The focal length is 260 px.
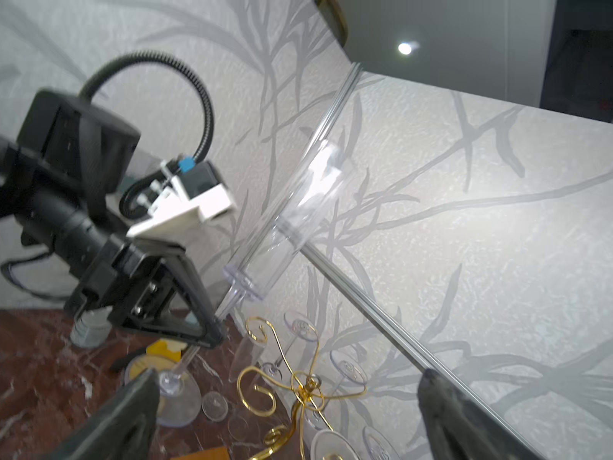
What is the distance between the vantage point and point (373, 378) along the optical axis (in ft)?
2.231

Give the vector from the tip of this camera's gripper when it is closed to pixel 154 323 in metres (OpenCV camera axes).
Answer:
(-0.123, 0.023, 0.114)

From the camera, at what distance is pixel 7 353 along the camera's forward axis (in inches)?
17.61

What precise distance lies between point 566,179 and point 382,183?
1.203 feet

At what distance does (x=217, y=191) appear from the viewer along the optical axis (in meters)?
0.215

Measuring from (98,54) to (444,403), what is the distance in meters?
0.699

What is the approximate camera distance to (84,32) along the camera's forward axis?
0.446m

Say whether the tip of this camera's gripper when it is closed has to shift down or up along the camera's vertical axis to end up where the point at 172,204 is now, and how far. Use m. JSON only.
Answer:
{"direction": "up", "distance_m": 0.071}

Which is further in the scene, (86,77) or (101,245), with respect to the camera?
(86,77)

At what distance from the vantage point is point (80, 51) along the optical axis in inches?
17.91

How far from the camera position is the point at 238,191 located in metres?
0.831

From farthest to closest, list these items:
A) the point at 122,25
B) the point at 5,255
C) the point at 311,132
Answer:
the point at 311,132
the point at 5,255
the point at 122,25

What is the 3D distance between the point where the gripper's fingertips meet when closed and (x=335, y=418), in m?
0.758

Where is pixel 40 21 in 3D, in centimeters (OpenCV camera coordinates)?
(-45.6, -33.4, 40.7)

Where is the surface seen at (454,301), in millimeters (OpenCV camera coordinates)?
(337, 154, 620)

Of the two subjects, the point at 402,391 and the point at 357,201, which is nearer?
the point at 402,391

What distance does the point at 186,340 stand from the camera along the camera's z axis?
0.212 metres

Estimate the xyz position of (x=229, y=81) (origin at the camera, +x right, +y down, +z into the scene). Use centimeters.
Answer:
(-20.1, -35.5, 65.0)

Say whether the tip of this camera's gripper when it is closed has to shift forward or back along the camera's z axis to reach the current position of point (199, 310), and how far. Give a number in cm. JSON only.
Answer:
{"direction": "forward", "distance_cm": 11.7}

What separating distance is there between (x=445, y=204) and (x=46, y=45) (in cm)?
87.7

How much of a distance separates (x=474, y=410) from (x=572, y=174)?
688 millimetres

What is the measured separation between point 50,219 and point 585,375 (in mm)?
802

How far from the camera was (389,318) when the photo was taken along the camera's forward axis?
25.76 inches

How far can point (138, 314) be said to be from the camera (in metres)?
0.202

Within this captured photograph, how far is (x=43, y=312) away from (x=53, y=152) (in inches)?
22.71

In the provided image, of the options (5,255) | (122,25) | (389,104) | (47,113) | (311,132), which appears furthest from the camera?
(311,132)

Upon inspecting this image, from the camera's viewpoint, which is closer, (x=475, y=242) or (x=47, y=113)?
(x=47, y=113)
